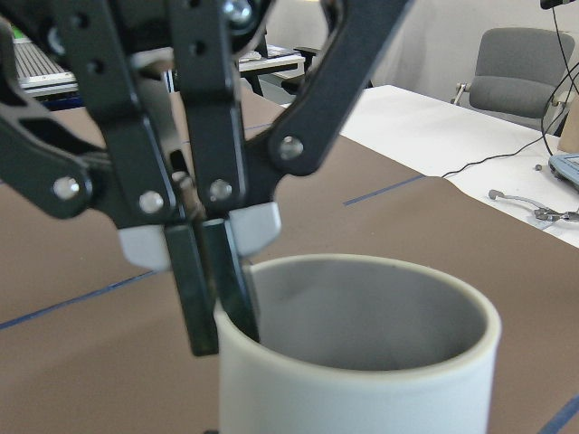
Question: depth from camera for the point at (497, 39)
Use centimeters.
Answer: 214.9 cm

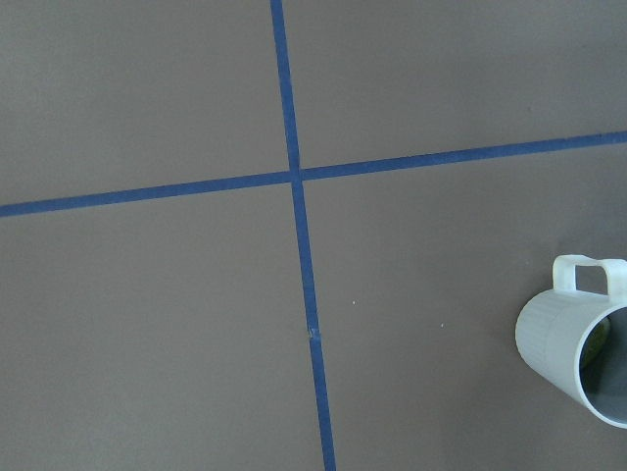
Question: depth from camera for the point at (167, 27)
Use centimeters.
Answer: 38.7 cm

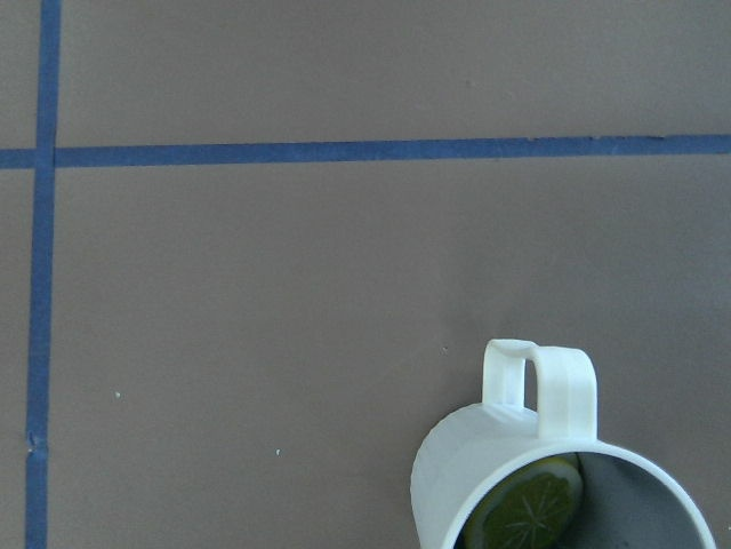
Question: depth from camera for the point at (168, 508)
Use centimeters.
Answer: 24.4 cm

